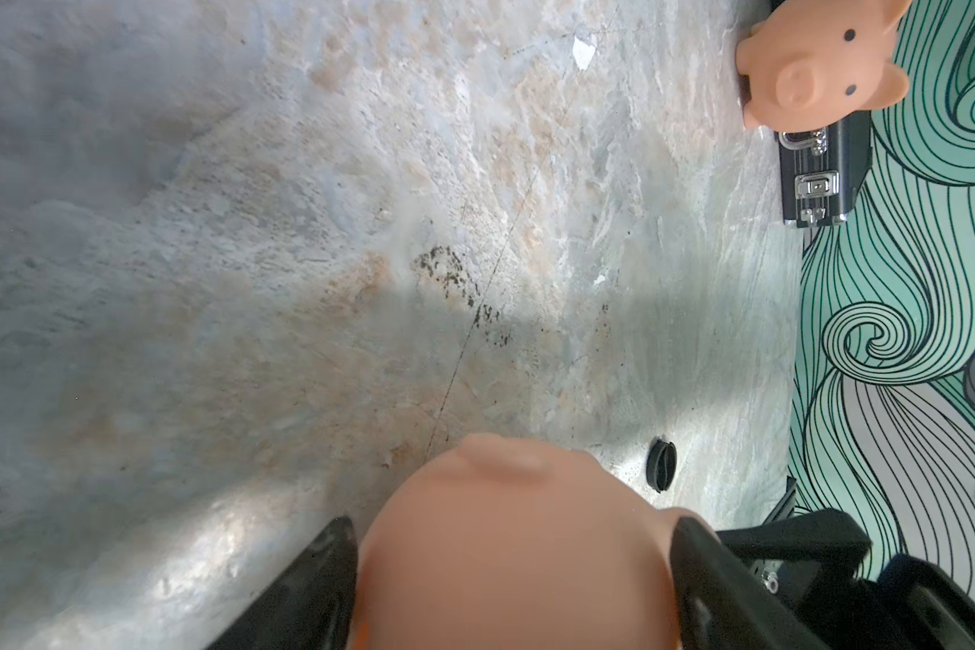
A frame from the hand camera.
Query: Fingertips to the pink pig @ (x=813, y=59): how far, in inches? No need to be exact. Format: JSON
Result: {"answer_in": 16}
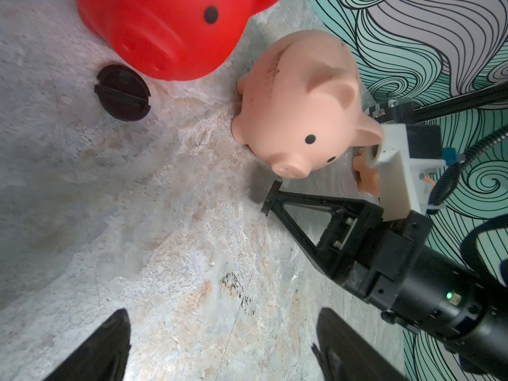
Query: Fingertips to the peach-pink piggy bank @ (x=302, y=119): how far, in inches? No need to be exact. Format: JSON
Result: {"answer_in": 5}
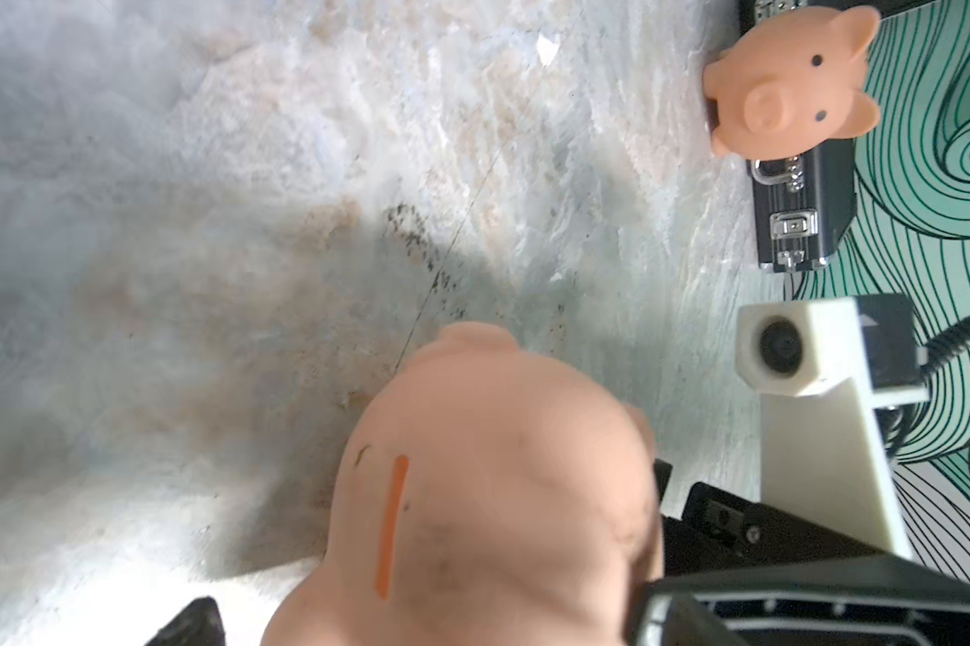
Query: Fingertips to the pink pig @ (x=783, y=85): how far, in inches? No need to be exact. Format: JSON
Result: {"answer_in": 17}
